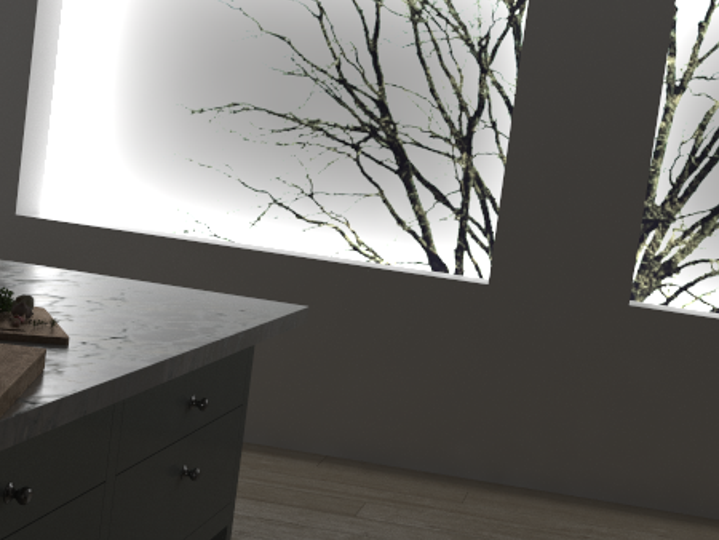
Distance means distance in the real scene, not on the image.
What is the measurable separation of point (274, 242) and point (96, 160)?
0.77 m

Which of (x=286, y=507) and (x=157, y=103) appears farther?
(x=157, y=103)

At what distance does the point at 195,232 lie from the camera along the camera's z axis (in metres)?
5.53

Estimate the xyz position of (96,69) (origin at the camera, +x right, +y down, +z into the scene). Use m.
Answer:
(-1.01, -0.77, 5.57)

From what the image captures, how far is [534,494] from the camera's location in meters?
4.84

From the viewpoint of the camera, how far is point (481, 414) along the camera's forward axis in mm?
4955

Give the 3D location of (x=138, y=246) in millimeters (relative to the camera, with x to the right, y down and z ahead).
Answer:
(-792, -81, 5154)

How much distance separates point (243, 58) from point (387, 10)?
58 cm

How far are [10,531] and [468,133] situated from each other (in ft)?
11.8

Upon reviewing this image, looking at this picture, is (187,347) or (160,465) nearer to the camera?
(187,347)

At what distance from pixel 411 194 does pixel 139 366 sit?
3.33 meters

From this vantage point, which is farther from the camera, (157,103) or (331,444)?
(157,103)

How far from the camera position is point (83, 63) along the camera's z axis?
558cm

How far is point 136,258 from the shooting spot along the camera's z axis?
5.16m

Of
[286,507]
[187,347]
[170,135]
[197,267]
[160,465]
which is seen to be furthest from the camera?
[170,135]

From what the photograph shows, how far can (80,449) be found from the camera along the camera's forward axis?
2.16 metres

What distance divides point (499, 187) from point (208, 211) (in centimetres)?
113

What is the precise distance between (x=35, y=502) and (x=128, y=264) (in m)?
3.18

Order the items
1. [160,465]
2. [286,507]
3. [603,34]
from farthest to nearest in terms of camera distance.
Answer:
[603,34] > [286,507] > [160,465]

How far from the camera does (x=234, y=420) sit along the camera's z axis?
3.05 meters

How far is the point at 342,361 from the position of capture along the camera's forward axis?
504cm

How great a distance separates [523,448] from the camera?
4.94 m

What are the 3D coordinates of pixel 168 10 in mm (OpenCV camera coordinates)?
(-725, -989, 5506)
